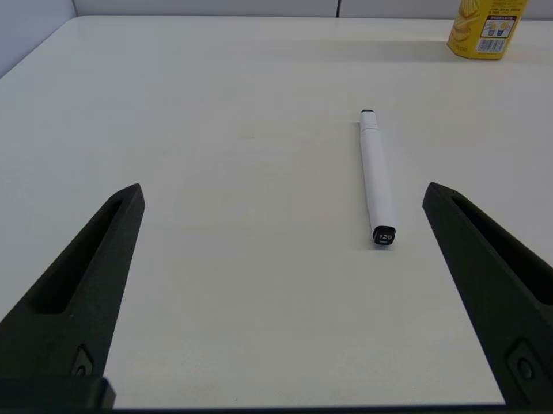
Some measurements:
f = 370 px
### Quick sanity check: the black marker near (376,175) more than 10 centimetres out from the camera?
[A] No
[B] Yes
[B]

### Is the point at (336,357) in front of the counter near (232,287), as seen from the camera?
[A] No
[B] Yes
[B]

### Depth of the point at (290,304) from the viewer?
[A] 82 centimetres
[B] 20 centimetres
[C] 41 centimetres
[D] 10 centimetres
[B]

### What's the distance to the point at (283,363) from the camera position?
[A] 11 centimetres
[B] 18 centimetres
[B]

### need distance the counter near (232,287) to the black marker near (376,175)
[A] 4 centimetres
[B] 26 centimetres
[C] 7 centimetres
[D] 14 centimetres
[D]

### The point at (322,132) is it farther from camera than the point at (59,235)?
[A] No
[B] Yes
[B]

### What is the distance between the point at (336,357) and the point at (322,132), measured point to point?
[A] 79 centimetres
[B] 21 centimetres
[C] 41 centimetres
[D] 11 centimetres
[B]

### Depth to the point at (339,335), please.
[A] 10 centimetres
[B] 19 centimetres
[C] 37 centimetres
[B]

